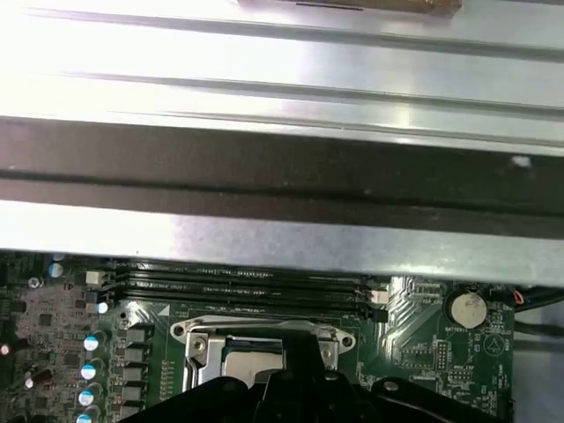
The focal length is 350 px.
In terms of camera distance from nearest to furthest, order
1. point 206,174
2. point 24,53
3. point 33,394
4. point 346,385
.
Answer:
point 206,174
point 346,385
point 33,394
point 24,53

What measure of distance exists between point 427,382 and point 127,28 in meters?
0.28

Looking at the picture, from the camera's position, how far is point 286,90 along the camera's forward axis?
22.8 centimetres

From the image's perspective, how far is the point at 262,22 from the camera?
0.744ft

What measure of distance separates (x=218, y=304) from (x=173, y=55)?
16.1 centimetres

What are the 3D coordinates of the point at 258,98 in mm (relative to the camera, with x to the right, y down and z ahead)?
(-14, -76, 227)

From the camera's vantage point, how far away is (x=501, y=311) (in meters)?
0.20

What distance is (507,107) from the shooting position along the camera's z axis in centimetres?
23.0

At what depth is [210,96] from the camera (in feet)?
0.74

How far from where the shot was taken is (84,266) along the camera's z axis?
0.19m

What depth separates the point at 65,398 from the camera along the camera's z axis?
19.1 cm

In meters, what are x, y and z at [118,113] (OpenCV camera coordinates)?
(-0.105, -0.066, 0.225)

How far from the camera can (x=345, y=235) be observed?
0.158 ft

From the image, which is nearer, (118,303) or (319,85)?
(118,303)

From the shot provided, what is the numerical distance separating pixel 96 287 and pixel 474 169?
188 millimetres

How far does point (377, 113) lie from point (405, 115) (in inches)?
0.74

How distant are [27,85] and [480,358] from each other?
323 mm

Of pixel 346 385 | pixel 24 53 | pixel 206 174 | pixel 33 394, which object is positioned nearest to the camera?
pixel 206 174

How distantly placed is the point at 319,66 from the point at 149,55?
4.36 inches

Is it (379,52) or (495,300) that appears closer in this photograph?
(495,300)

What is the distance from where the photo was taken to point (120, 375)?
7.53 inches

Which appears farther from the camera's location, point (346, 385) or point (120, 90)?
point (120, 90)

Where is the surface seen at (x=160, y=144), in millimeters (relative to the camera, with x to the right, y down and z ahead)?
(-16, -10, 47)
